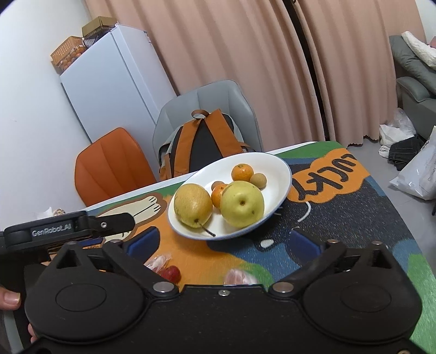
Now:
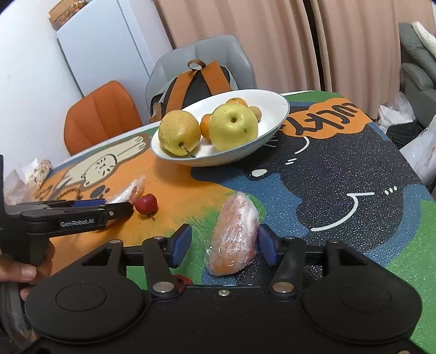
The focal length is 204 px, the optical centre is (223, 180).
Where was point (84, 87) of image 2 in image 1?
[90, 133]
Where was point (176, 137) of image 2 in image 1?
[191, 215]
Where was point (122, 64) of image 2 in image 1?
[127, 111]
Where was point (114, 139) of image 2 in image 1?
[128, 195]
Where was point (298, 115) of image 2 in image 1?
[300, 176]
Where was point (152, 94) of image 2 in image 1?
[159, 143]
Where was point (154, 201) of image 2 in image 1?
[177, 273]
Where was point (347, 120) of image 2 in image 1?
[346, 177]
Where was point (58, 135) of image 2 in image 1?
[69, 181]
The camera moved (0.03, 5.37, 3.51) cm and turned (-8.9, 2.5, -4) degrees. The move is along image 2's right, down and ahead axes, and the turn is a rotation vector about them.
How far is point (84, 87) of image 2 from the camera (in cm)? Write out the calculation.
In image 1: (90, 133)
Lens distortion: too large to triangulate
Depth by eye ≈ 93.0 cm
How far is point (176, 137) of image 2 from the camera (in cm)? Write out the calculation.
In image 1: (191, 215)
Lens distortion: small
Corrected for the turn = (191, 215) rotated by (8.9, -2.5, 4) degrees = (181, 181)
Disparity in y = 181 − 137 = 44 px
Pixels from centre = 181 − 180 = 1 px
Depth = (focal length × move down − pixels from centre × move ahead) / disparity = (204 × 5.37 − 1 × 3.51) / 44 = (1095.48 − 3.51) / 44 = 1091.97 / 44 = 24.8 cm
